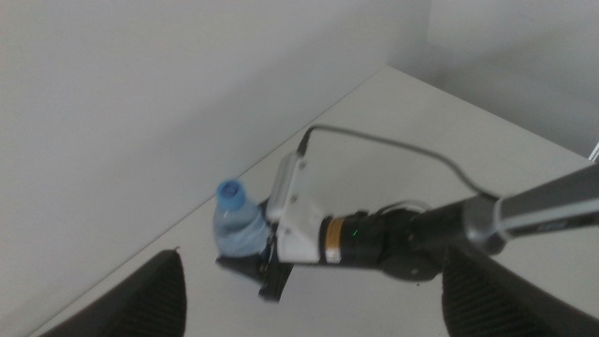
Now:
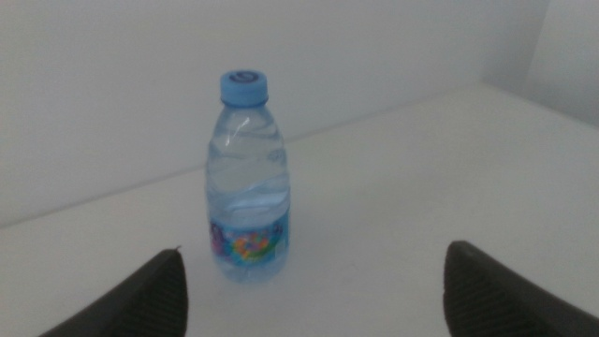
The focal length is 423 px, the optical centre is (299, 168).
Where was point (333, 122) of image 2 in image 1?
[279, 146]
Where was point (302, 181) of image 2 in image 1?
hidden
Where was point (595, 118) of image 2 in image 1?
[477, 74]
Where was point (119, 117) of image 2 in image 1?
[136, 214]
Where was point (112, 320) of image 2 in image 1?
on the gripper
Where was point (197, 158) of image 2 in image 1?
[191, 210]
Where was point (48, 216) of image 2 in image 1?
[110, 282]
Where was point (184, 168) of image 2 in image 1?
[185, 219]
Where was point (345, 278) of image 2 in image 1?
[306, 282]
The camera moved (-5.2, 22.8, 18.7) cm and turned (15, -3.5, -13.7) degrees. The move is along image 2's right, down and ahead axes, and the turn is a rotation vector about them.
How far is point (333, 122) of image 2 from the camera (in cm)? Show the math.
Match in image 1: (279, 146)
Lens distortion: small
With the camera's turn undone = (279, 146) rotated by (-15, 3.5, 13.7) degrees = (297, 256)
Parallax in y = 256 - 122 = 134 px
Pixels from centre = 256 - 168 = 88 px
Depth = (focal length * move down - pixels from centre * move ahead) / parallax = (423 * 22.8 - 88 * 18.7) / 134 = (9644.4 - 1645.6) / 134 = 7998.8 / 134 = 59.7 cm
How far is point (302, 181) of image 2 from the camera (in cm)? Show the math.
Match in image 1: hidden, so can't triangulate
Estimated depth ≈ 49.4 cm
